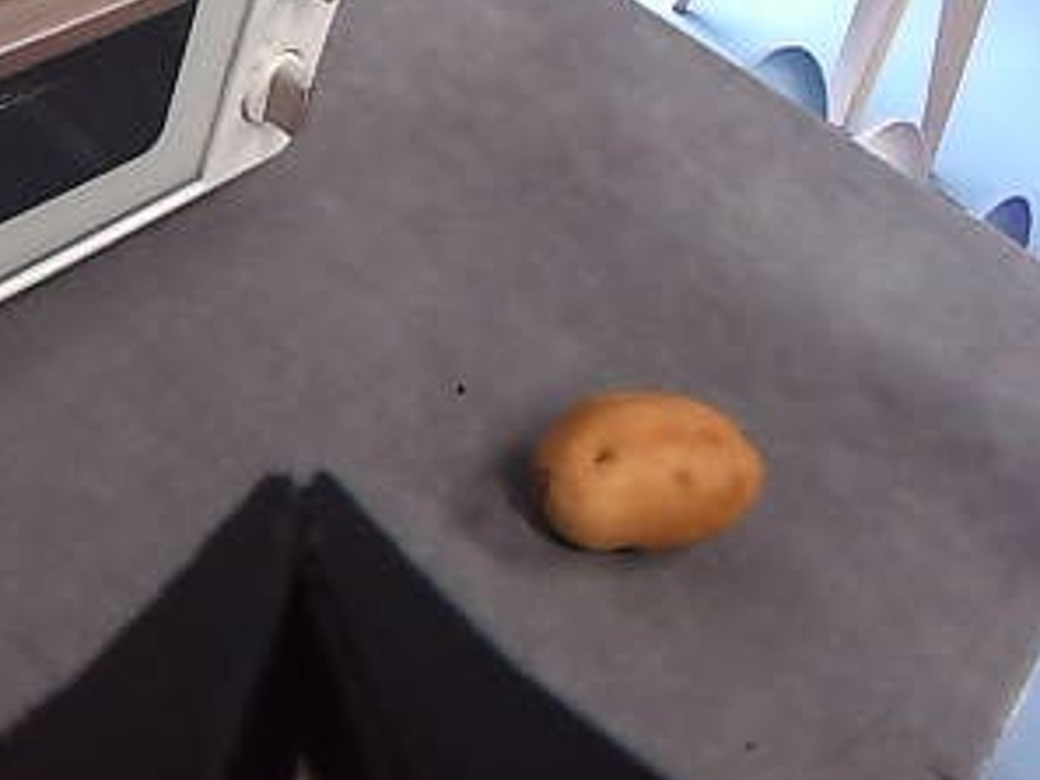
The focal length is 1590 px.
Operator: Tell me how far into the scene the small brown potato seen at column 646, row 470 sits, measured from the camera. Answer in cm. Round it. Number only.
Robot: 62
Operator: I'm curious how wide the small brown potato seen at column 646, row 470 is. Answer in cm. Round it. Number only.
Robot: 6
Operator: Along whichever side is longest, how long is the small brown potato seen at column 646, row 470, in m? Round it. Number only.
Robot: 0.09
